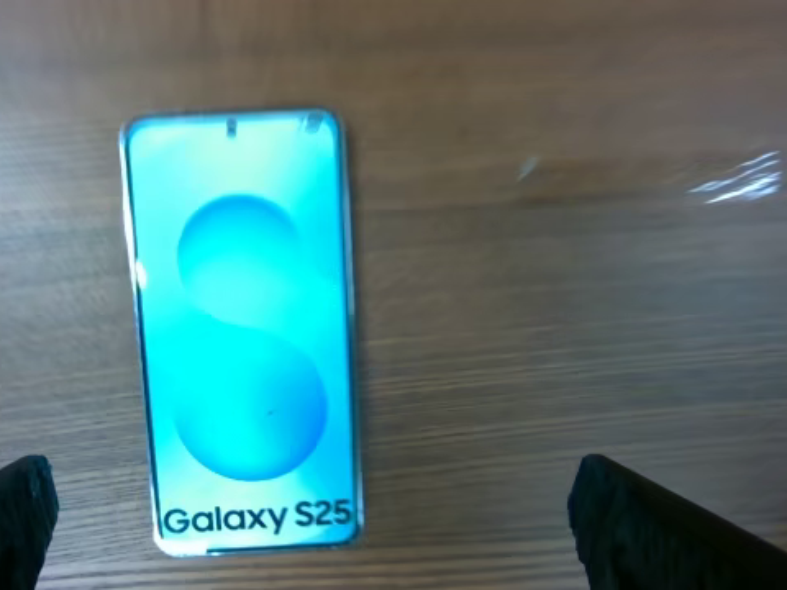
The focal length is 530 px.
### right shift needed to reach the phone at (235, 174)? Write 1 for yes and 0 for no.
0

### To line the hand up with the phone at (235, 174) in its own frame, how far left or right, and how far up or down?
left: 1.0 inches; up: 1.3 inches

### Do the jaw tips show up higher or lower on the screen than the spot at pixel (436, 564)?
higher

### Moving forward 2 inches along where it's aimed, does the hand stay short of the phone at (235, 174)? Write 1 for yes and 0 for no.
1

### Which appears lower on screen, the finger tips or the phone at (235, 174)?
the finger tips

